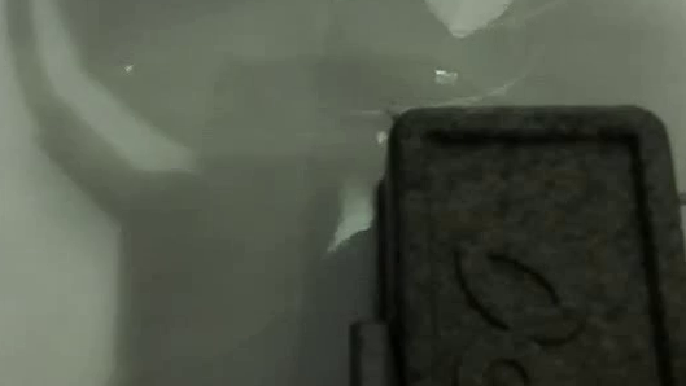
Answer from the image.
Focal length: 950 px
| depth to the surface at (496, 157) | 17.9cm |
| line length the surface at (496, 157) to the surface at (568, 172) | 1.4cm |
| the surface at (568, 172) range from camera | 17.8cm |
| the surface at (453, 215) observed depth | 17.2cm |
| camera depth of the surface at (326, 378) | 18.6cm |
